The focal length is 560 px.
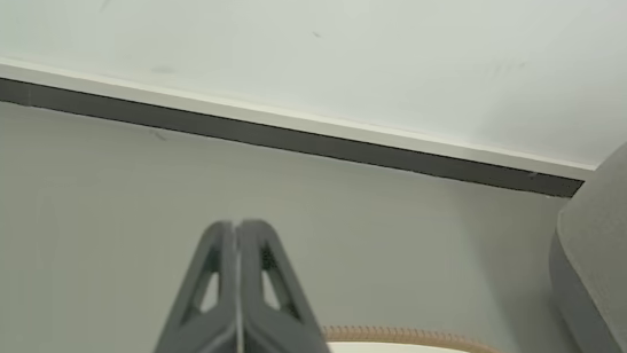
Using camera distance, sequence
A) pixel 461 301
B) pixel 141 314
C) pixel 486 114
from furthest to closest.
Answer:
1. pixel 486 114
2. pixel 461 301
3. pixel 141 314

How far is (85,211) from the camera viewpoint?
0.667 meters

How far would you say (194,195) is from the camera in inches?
29.64

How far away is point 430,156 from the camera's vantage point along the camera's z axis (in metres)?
0.939

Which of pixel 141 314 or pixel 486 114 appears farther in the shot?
pixel 486 114

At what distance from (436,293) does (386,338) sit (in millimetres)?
292

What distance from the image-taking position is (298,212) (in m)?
0.796

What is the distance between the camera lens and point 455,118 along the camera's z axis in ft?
2.968

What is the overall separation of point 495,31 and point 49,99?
0.635m

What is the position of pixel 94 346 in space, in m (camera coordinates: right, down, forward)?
(-0.221, 0.174, 0.539)

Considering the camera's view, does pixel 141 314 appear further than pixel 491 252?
No

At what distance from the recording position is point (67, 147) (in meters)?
0.741

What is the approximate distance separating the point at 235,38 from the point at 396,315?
0.419 m

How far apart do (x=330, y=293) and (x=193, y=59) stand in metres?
0.371

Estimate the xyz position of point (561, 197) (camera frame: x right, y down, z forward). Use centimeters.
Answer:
(42.2, 3.8, 103.5)

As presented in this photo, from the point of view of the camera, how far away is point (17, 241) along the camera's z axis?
1.975 feet

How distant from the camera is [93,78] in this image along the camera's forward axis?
765 millimetres

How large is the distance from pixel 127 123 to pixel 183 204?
182mm

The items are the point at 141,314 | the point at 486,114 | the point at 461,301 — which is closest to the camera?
the point at 141,314

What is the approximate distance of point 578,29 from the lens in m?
0.829

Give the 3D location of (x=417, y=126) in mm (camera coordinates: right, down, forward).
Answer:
(158, -76, 904)

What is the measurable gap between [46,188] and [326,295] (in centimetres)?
37.8

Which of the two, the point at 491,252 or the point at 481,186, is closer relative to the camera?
the point at 491,252
